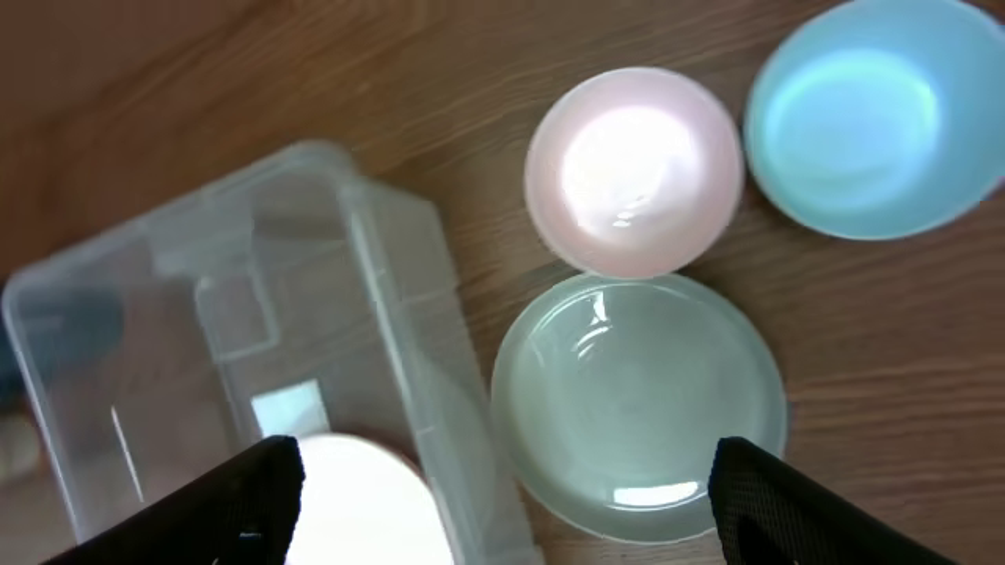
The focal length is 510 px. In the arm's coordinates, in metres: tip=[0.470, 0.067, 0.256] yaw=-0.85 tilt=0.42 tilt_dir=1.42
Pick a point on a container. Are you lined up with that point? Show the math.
Container: pixel (245, 319)
Going straight down, the gripper lands at: (607, 292)
Error right in the picture ≈ -0.307 m
Error up in the picture ≈ -0.039 m
Picture right, in the arm's axes = (cos(yaw), sin(yaw)) = (cos(-0.85), sin(-0.85)) = (0.660, -0.751)
Picture up, in the arm's axes = (-sin(yaw), cos(yaw)) = (0.751, 0.660)
Move = error right × picture right + error up × picture up = -0.307 × (0.660, -0.751) + (-0.039) × (0.751, 0.660) = (-0.232, 0.205) m
Target = tip + move = (0.470, 0.067) + (-0.232, 0.205) = (0.238, 0.272) m
Distance to move = √((-0.232)² + 0.205²) = 0.310 m
Lined up (within 0.02 m)? 0.310 ≥ 0.02, so no
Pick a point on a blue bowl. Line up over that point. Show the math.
Blue bowl: pixel (873, 132)
Going straight down, the gripper lands at: (607, 292)
Error right in the picture ≈ 0.148 m
Error up in the picture ≈ 0.100 m
Picture right, in the arm's axes = (cos(yaw), sin(yaw)) = (cos(-0.85), sin(-0.85)) = (0.660, -0.751)
Picture up, in the arm's axes = (-sin(yaw), cos(yaw)) = (0.751, 0.660)
Move = error right × picture right + error up × picture up = 0.148 × (0.660, -0.751) + 0.100 × (0.751, 0.660) = (0.173, -0.045) m
Target = tip + move = (0.470, 0.067) + (0.173, -0.045) = (0.643, 0.022) m
Distance to move = √(0.173² + (-0.045)²) = 0.179 m
Lined up to begin with (within 0.02 m)? 0.179 ≥ 0.02, so no
